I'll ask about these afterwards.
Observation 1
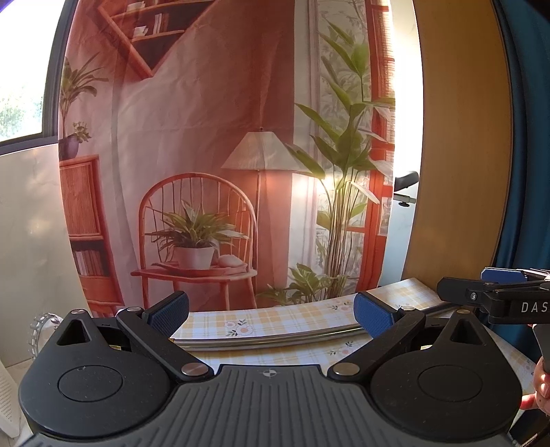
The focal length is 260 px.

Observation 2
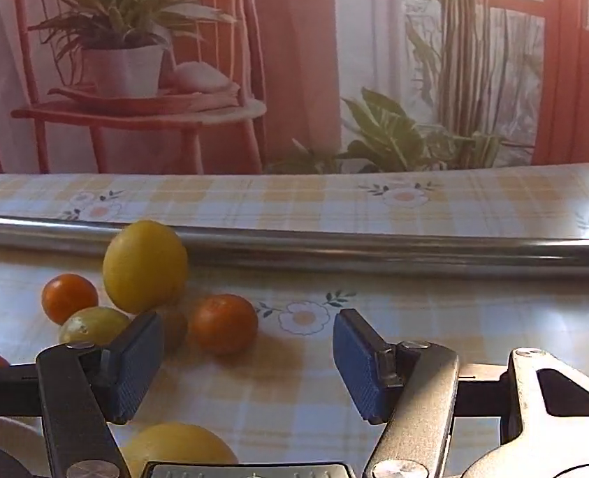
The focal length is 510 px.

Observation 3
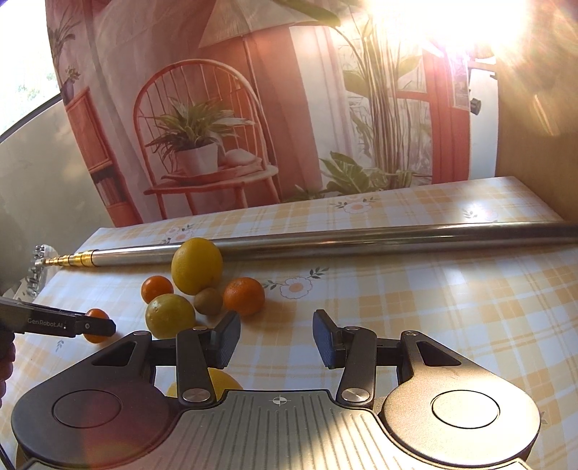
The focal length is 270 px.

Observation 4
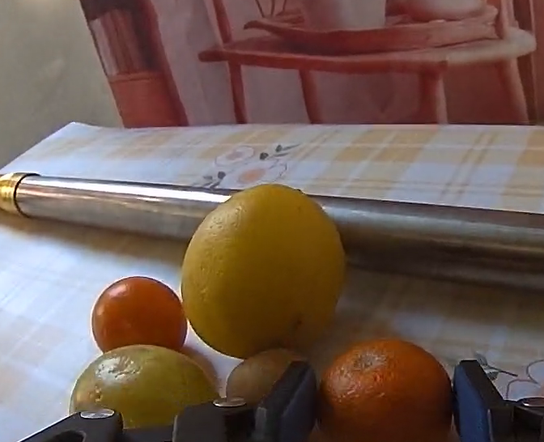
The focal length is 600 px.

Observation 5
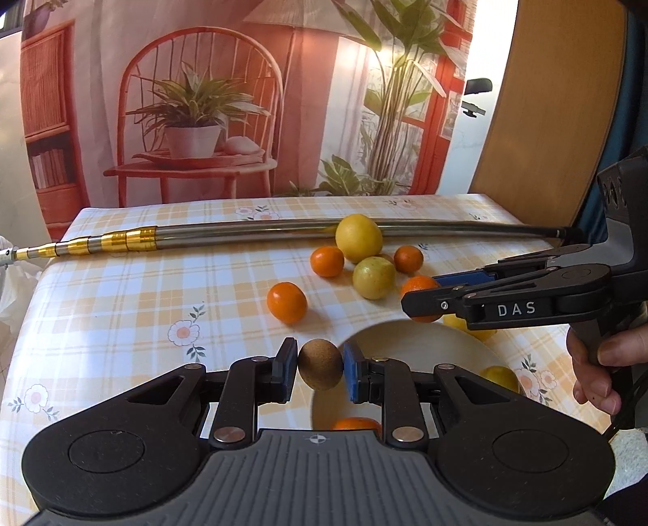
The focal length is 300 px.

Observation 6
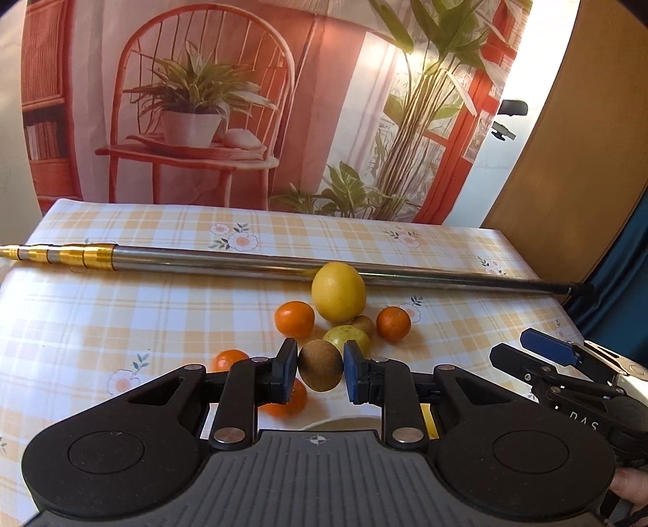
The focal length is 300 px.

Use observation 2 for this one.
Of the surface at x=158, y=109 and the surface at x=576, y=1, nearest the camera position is the surface at x=576, y=1.
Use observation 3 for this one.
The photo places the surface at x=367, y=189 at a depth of 0.64m.
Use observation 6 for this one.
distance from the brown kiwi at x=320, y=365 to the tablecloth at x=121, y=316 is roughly 0.23m
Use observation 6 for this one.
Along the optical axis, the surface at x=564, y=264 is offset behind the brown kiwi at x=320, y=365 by 0.42m.
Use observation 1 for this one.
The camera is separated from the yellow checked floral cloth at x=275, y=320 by 0.60m.
